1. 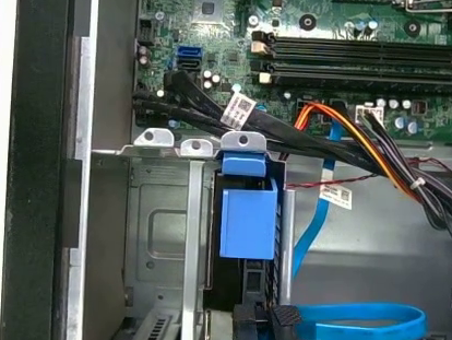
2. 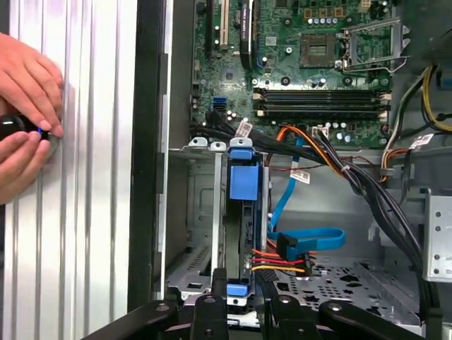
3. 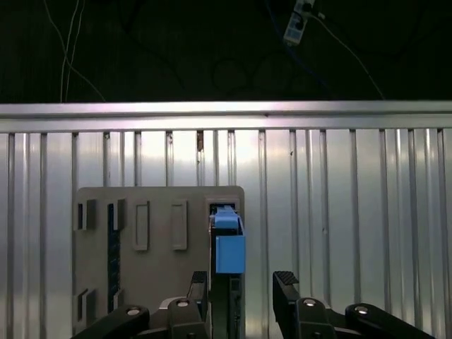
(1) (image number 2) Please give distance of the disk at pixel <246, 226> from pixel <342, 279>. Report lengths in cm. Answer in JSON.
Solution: {"estimate_cm": 16.0}
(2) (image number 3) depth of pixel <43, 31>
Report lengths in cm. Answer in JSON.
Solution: {"estimate_cm": 120.1}
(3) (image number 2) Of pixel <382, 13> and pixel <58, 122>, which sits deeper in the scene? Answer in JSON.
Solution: {"estimate": "pixel <58, 122>"}
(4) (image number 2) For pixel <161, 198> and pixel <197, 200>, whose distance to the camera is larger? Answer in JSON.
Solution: {"estimate": "pixel <197, 200>"}
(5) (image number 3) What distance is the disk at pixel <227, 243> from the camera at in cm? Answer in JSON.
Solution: {"estimate_cm": 19.6}
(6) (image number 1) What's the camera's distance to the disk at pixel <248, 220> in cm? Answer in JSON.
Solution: {"estimate_cm": 16.7}
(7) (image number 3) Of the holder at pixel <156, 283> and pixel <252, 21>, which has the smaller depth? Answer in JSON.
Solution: {"estimate": "holder at pixel <156, 283>"}
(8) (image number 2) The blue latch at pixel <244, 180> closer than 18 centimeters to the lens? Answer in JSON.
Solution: {"estimate": false}
